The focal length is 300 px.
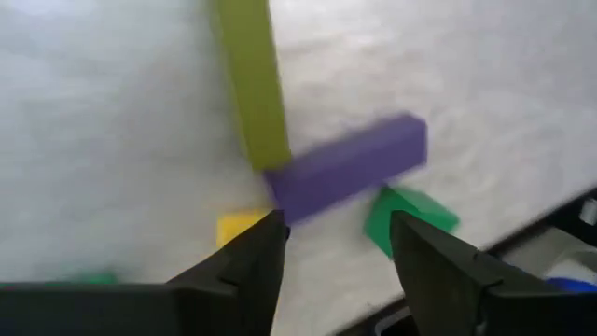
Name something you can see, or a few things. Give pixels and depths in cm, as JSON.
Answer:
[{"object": "purple bar", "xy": [347, 168], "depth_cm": 13.7}]

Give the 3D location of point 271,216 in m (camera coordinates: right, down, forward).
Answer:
(-0.009, 0.014, 0.098)

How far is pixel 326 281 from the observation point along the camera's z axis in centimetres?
19.7

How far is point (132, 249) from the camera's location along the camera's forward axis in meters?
0.131

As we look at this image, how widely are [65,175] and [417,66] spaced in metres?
0.158

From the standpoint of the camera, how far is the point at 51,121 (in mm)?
99

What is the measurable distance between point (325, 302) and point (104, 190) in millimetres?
154

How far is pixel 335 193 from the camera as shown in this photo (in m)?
0.140

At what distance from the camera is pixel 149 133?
11.3 centimetres

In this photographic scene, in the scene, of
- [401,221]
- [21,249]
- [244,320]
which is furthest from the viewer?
[21,249]

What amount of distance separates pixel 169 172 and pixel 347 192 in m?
0.079

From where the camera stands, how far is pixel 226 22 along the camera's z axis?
85mm

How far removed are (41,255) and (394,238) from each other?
0.133 m

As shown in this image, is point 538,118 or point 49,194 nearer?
point 49,194

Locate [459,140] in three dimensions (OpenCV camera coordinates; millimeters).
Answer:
(99, -19, 188)

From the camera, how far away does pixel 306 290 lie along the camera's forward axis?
0.193 meters

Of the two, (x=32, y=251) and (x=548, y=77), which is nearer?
(x=32, y=251)

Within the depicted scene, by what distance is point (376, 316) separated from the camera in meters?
0.217
